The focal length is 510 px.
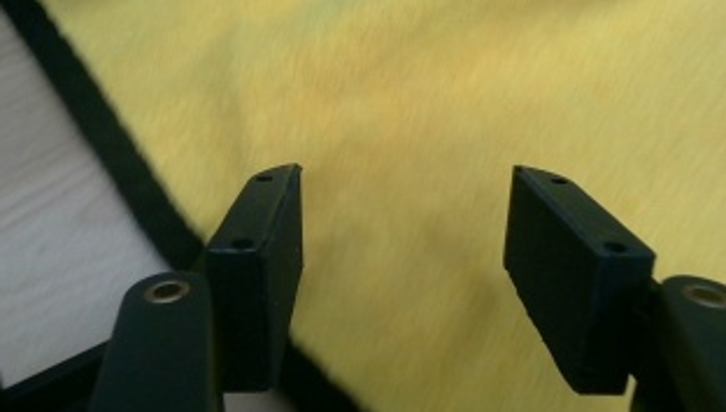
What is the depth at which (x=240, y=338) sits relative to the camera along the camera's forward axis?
0.074 m

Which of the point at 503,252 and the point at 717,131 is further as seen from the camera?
the point at 717,131

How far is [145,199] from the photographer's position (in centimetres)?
12.7

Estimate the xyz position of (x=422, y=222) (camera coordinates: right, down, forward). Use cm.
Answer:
(1.5, 0.4, 13.0)

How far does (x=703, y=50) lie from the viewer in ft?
0.517

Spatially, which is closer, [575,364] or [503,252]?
[575,364]

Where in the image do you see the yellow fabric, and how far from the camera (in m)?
(515,47), 0.152 m

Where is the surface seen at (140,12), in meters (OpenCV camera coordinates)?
(-0.067, -0.059, 0.149)

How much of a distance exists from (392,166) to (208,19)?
0.073 metres

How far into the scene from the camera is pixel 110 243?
0.122m

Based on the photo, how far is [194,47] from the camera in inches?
5.71

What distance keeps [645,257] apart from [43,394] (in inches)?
3.19

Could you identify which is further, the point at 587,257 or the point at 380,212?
the point at 380,212

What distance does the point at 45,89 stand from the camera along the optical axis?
0.135 metres

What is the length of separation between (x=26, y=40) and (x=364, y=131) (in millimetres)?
102

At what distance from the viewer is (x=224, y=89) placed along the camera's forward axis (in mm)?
139

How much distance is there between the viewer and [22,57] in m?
0.138
